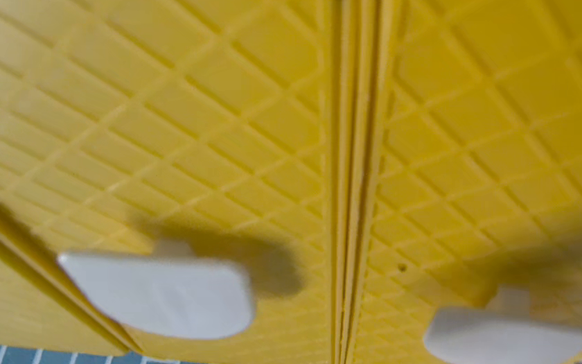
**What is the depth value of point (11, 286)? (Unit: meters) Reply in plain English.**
In camera coordinates, point (11, 286) has a depth of 0.146 meters.

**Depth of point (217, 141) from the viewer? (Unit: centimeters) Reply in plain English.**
Point (217, 141) appears at a camera distance of 7.3 centimeters.

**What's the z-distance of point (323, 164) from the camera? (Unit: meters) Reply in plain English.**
From the lens, point (323, 164) is about 0.071 meters away.

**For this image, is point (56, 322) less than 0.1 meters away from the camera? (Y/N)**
N

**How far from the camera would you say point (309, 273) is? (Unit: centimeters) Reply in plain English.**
Seen from the camera, point (309, 273) lies at a depth of 10.4 centimeters.

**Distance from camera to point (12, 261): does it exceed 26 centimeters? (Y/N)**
N

